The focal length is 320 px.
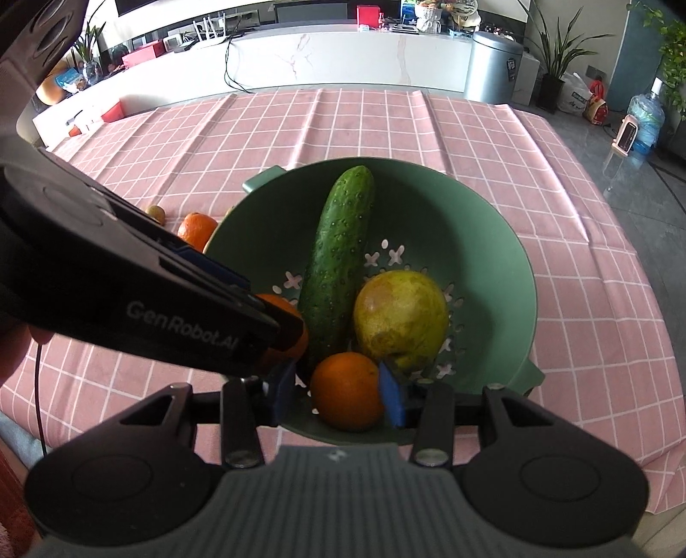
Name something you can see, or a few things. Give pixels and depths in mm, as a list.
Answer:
- green colander (485, 241): 207 mm
- cucumber (339, 258): 205 mm
- metal bin (493, 69): 1078 mm
- yellow-green pear-like fruit (401, 316): 178 mm

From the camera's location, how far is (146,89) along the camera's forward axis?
4.563ft

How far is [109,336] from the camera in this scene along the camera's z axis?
5.0 cm

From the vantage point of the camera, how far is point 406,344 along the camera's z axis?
0.176 m

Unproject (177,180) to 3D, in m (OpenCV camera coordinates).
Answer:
(-0.206, -0.139, 0.358)

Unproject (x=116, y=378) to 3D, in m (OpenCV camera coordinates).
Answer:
(-0.190, 0.076, 0.219)

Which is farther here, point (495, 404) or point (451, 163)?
point (451, 163)

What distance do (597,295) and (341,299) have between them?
0.262m

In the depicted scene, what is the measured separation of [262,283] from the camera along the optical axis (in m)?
0.234

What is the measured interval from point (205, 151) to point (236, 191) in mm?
128

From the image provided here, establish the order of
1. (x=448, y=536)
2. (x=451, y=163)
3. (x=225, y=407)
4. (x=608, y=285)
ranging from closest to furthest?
(x=448, y=536)
(x=225, y=407)
(x=608, y=285)
(x=451, y=163)

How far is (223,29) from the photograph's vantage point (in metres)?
1.287

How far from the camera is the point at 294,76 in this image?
1.426 m

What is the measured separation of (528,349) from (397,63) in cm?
170.1

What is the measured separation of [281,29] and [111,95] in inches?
45.55

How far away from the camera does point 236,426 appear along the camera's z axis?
0.068m

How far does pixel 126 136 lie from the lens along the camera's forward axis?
1.539 ft

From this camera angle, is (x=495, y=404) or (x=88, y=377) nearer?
(x=495, y=404)
